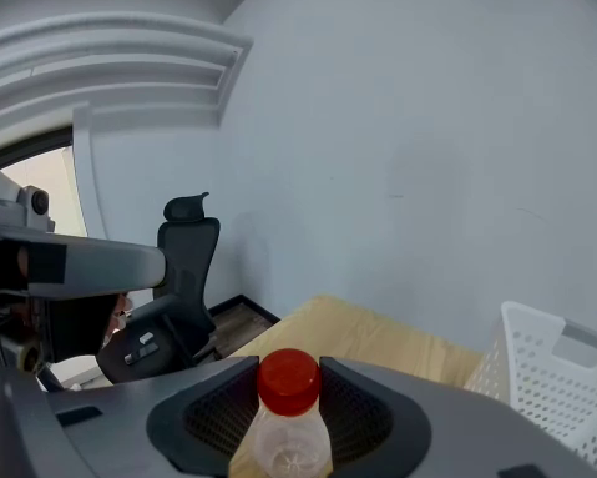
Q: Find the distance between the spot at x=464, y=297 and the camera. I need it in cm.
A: 52.3 cm
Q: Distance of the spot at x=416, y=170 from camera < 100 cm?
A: yes
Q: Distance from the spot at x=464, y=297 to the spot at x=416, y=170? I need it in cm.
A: 46.8 cm
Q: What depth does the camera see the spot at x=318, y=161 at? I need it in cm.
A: 82.7 cm
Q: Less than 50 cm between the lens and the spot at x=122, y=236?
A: no
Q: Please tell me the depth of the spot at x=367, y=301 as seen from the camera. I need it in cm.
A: 81.0 cm
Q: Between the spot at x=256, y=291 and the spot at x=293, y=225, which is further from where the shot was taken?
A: the spot at x=256, y=291
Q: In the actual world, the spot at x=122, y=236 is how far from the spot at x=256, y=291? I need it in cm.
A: 106.6 cm
